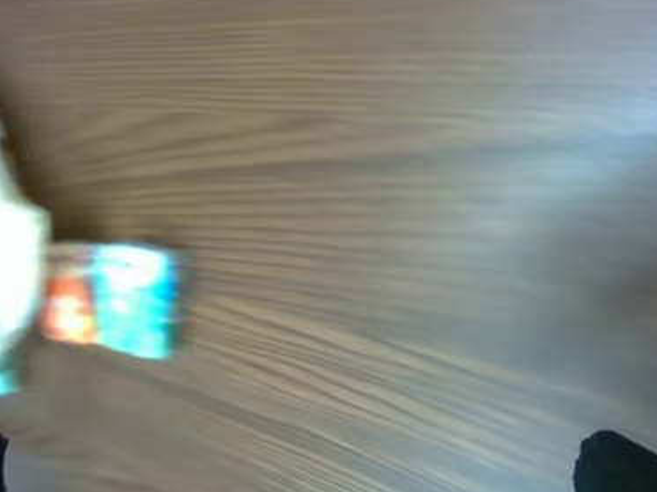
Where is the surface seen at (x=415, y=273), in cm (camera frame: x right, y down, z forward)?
(4.7, 1.5, 31.3)

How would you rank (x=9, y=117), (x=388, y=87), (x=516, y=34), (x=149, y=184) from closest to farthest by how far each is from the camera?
1. (x=516, y=34)
2. (x=388, y=87)
3. (x=149, y=184)
4. (x=9, y=117)

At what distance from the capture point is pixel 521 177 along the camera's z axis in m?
0.281

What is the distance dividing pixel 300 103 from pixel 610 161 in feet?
0.551

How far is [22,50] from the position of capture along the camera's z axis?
0.461 m

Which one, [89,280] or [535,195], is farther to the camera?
[89,280]

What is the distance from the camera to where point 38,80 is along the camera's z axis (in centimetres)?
45.5

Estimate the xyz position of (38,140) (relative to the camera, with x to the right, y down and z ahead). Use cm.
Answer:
(-24.0, -8.7, 46.3)

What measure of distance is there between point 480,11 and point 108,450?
0.417 m

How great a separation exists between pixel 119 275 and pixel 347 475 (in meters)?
0.199

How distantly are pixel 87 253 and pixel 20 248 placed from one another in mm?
45

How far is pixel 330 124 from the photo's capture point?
32.9cm

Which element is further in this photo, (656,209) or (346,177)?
(346,177)

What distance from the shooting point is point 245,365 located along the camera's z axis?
1.240ft

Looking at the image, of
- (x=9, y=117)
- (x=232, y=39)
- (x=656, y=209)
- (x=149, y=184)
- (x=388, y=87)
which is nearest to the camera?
(x=656, y=209)

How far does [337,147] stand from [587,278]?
5.79 inches

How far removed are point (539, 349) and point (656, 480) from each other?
0.218 meters

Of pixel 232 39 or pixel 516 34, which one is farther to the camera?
pixel 232 39

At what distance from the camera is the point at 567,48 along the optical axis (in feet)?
0.872

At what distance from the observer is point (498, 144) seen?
11.21 inches

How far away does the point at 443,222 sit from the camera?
0.302m

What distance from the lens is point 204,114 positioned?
0.373 metres

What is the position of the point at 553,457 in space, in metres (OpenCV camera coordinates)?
(0.111, 0.105, 0.287)
